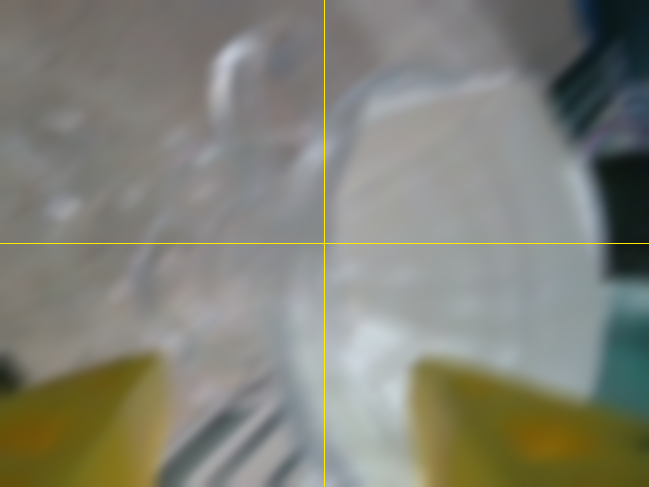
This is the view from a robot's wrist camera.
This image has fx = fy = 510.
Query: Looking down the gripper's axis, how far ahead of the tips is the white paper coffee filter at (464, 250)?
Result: 5.8 cm
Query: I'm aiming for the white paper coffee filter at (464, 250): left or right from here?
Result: right
